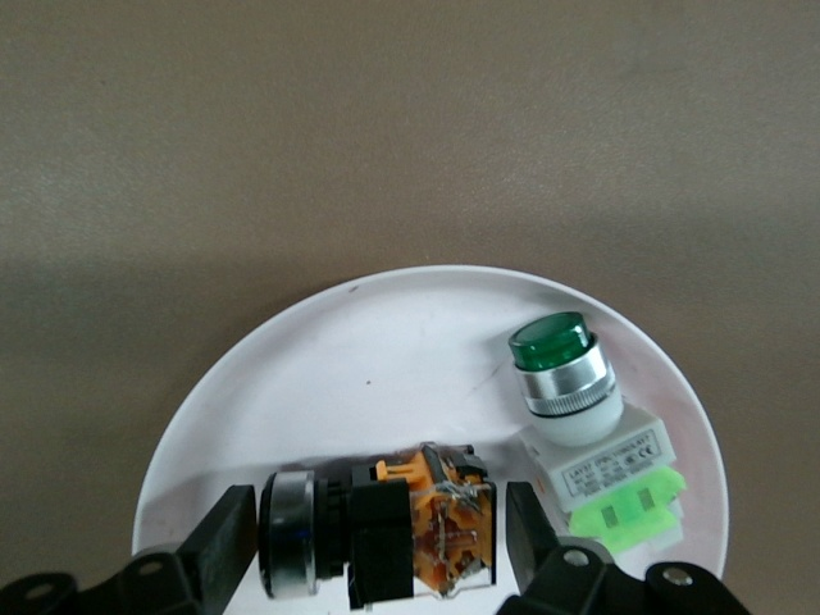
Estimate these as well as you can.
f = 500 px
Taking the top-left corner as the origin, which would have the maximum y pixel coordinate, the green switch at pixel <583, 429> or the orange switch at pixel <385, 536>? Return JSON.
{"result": "the orange switch"}

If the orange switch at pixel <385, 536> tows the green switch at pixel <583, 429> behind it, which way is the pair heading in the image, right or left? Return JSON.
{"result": "left"}

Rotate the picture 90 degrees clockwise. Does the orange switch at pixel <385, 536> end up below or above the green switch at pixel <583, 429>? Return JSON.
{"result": "above"}

